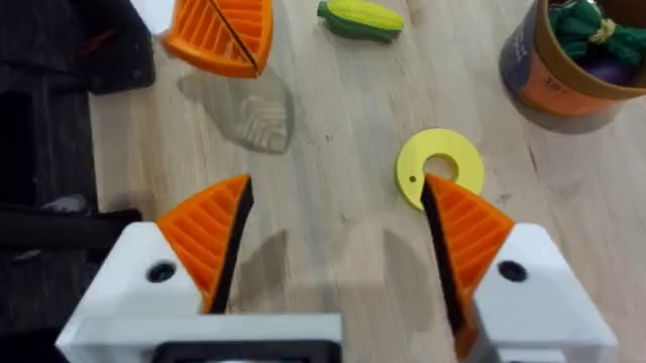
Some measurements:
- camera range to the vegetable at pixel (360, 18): 38.6 cm
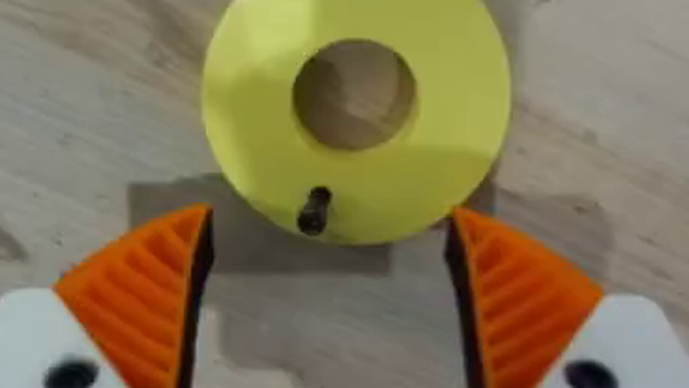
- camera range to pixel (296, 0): 18.5 cm
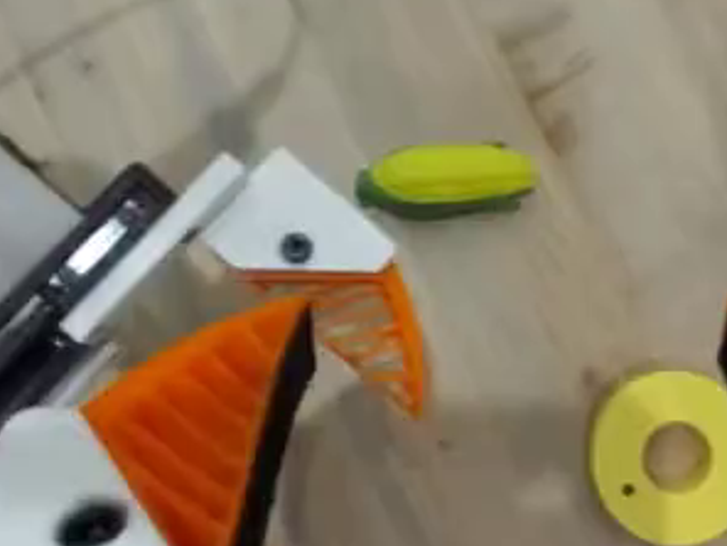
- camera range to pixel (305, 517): 46.1 cm
